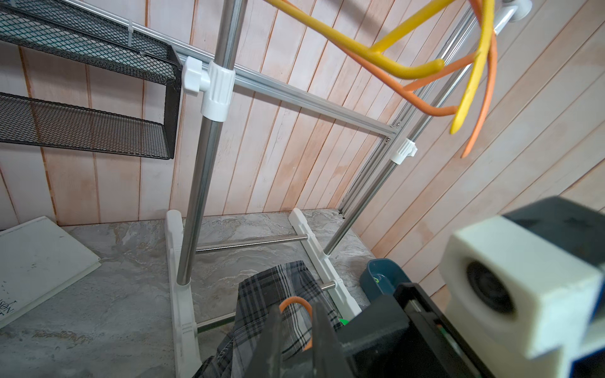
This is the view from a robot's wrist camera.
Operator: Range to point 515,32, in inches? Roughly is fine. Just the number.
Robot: 22
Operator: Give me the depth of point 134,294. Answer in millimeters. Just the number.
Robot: 393
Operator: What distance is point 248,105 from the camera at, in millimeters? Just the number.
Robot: 494
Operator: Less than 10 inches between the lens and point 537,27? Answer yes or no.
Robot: no
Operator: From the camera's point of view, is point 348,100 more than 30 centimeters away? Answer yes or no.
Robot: yes
